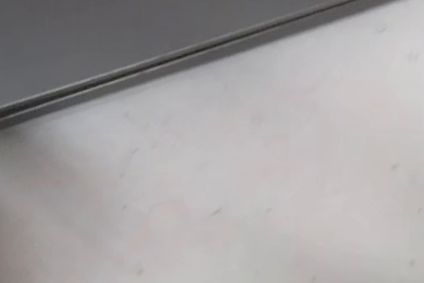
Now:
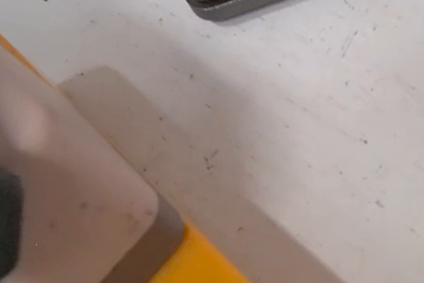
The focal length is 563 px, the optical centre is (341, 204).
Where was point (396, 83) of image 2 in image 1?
[170, 210]
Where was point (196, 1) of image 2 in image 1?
out of view
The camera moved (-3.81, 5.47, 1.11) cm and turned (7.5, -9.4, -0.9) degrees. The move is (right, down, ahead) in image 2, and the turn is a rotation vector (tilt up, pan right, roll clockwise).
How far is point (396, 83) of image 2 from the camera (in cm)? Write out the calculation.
Same point in image 1: (170, 210)
Lens distortion: small, but non-square pixels can throw off triangulation
Depth ≈ 15.8 cm
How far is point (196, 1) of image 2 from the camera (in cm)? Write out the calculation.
Same point in image 1: out of view, so can't triangulate
Depth ≈ 17.2 cm
